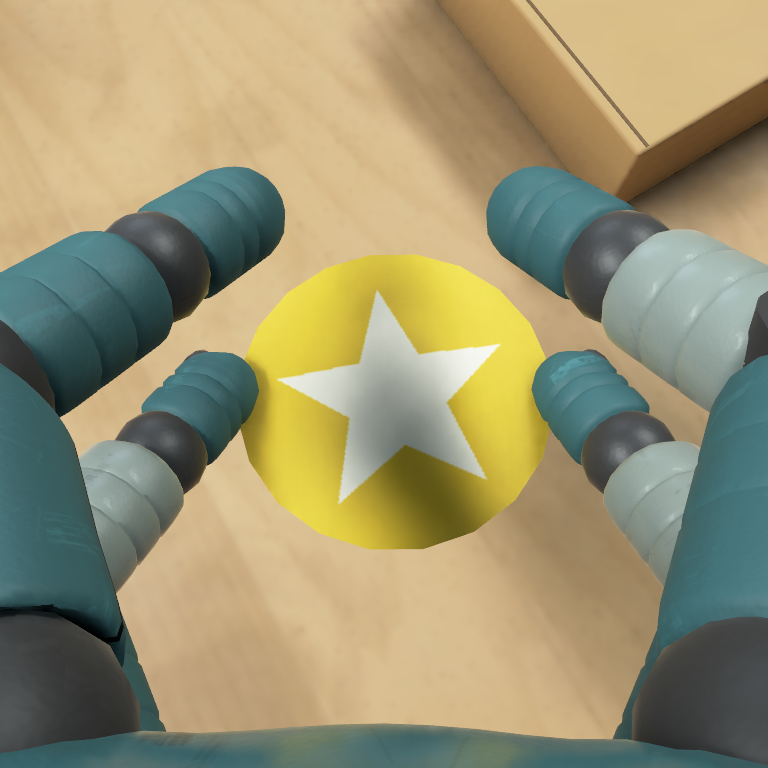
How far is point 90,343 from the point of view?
0.082m

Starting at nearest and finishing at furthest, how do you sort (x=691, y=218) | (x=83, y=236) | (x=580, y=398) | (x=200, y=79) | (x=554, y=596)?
(x=83, y=236), (x=580, y=398), (x=554, y=596), (x=691, y=218), (x=200, y=79)

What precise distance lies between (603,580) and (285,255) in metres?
0.153

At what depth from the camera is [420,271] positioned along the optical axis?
147mm

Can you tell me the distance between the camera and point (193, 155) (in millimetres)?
262

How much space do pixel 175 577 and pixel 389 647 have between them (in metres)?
0.072

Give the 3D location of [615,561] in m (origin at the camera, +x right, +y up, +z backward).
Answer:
(0.073, -0.056, -0.222)

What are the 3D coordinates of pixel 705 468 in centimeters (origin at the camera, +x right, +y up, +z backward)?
(2.9, -0.8, -6.4)

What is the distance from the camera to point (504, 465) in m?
0.131

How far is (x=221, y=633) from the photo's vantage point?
0.722ft

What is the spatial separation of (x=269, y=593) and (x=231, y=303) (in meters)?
0.100

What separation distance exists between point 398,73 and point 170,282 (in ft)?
0.676

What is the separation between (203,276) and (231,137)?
185 millimetres

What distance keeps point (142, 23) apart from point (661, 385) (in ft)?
0.789

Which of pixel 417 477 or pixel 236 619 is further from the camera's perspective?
pixel 236 619

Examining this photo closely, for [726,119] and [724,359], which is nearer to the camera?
[724,359]

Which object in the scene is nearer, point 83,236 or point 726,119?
point 83,236

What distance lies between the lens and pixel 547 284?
104 millimetres

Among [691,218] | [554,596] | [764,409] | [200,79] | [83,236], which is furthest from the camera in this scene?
[200,79]

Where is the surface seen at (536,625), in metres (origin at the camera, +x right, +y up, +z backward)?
(0.047, -0.075, -0.218)

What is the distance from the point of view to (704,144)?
0.242 metres

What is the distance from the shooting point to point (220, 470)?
0.233m

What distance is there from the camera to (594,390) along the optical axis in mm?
124
